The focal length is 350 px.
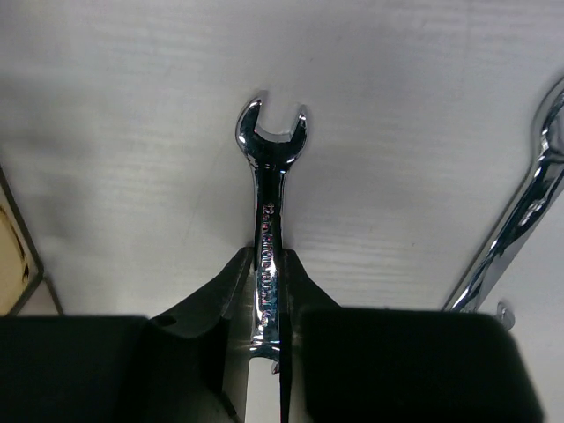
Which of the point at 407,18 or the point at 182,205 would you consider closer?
the point at 407,18

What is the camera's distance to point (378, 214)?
139 mm

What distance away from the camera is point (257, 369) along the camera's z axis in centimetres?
20.2

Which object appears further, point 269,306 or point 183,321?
point 269,306

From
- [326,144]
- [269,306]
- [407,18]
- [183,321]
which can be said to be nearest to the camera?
[183,321]

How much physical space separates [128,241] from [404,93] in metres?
0.122

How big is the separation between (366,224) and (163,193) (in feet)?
0.268

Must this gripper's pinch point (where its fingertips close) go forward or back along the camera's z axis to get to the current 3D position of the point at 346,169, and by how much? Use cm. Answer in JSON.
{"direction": "back", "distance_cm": 2.2}

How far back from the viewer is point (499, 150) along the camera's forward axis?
0.123 meters

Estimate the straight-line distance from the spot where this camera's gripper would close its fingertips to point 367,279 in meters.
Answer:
0.049

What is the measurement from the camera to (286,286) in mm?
99

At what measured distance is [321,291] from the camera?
9.7cm

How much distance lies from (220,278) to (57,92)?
0.080m

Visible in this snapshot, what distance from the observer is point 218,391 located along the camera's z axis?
0.068 meters

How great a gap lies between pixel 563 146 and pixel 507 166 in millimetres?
18

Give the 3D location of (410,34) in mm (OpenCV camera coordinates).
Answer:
(39, -54, 102)

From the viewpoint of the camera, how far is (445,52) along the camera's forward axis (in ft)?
0.342

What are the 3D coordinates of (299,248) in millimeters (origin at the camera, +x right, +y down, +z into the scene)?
(9, 14, 149)

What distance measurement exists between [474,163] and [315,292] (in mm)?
80

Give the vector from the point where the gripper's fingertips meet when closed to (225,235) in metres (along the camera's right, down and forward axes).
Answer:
(-0.017, -0.009, -0.005)

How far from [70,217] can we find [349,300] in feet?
0.424

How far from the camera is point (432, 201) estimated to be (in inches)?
5.33

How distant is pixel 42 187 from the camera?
0.130m

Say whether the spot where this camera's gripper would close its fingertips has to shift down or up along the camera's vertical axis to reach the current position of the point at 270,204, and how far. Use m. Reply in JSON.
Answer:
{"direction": "up", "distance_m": 0.022}

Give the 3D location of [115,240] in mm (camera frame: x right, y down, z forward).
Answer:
(-69, 10, 145)

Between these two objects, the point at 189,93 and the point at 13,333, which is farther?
the point at 189,93

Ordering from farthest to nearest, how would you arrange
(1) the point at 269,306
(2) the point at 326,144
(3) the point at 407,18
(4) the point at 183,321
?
(1) the point at 269,306, (2) the point at 326,144, (3) the point at 407,18, (4) the point at 183,321
